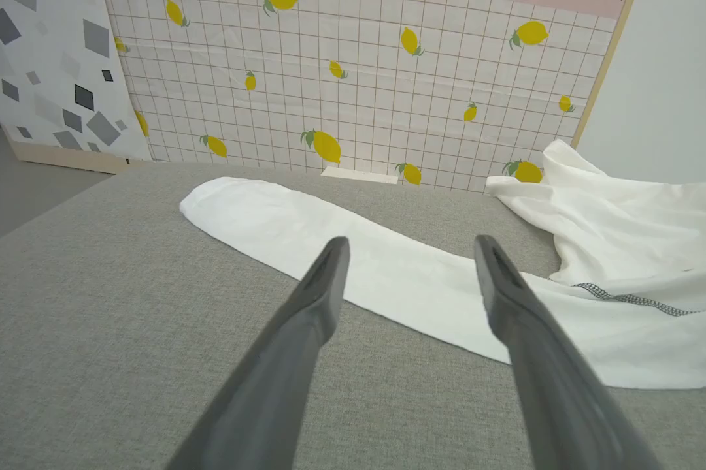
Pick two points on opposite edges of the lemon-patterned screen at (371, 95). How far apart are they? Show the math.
Physical span ≈ 127.4 cm
Endpoints: (129, 95), (589, 95)
Span in pixels = 589 - 129 = 460 px
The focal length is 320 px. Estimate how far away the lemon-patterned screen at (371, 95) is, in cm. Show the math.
Depth = focal length * physical span / span in pixels = 320 * 127.4 / 460 = 88.6 cm
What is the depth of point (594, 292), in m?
0.25
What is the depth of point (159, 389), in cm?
18.2
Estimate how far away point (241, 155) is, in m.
0.99
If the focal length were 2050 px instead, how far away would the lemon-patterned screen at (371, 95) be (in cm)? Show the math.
Depth = focal length * physical span / span in pixels = 2050 * 127.4 / 460 = 567.8 cm
